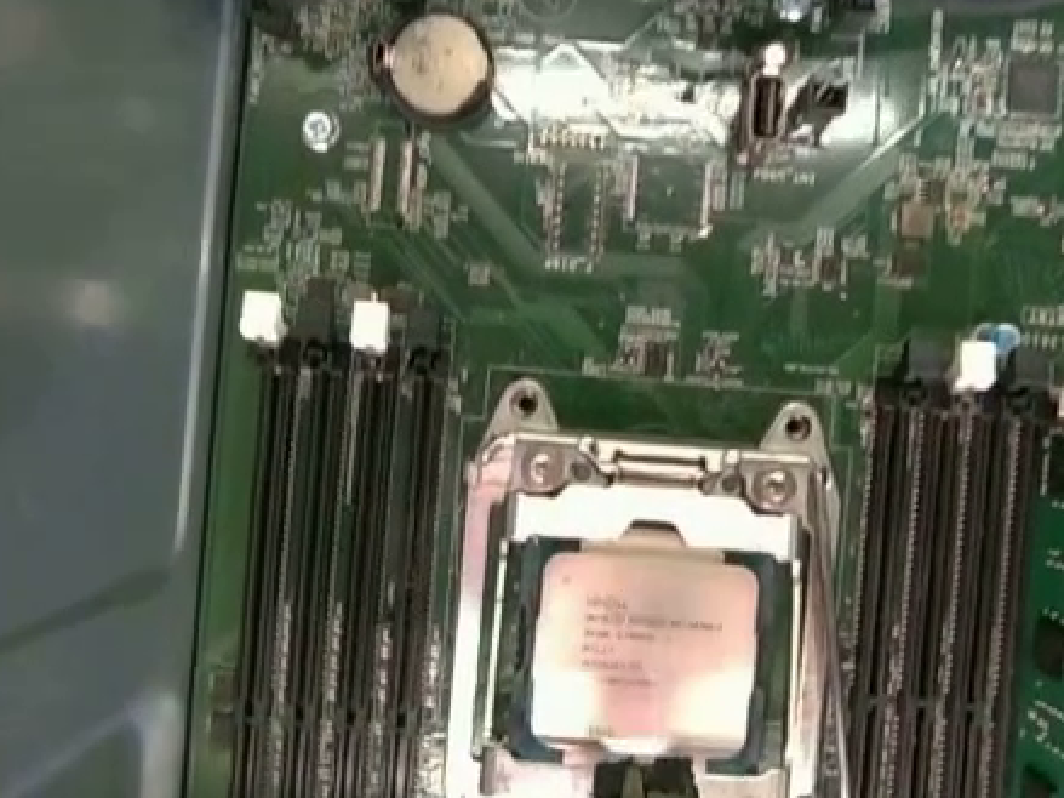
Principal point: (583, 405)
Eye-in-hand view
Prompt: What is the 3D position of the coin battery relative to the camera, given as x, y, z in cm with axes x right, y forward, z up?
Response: -3.0, 19.1, 6.9

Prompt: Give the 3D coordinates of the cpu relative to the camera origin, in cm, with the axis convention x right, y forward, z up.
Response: 1.2, 18.9, -4.9

